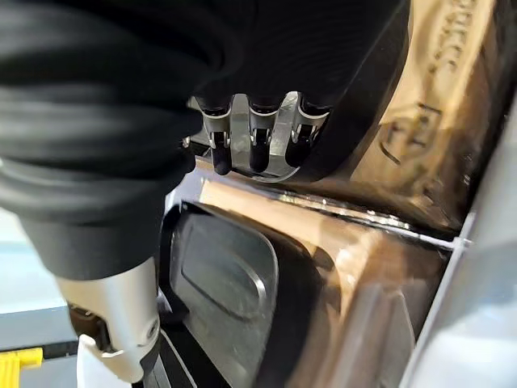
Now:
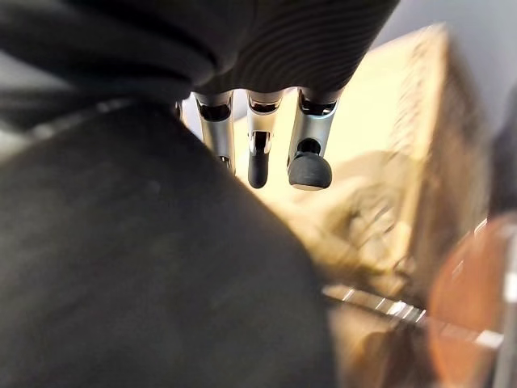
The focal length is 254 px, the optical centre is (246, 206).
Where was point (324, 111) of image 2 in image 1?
on the gripper
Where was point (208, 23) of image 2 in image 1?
on the gripper
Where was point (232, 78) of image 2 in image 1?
on the gripper
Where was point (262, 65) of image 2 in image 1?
on the gripper
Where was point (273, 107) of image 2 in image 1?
on the gripper
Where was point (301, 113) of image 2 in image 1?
on the gripper
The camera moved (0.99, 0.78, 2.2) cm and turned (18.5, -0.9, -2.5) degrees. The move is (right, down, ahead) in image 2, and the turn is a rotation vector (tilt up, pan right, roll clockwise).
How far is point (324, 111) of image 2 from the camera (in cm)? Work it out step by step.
Match in image 1: it moves with the camera, so can't triangulate
Depth ≈ 10.8 cm
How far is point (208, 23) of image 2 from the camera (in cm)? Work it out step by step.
Match in image 1: it moves with the camera, so can't triangulate
Depth ≈ 4.8 cm
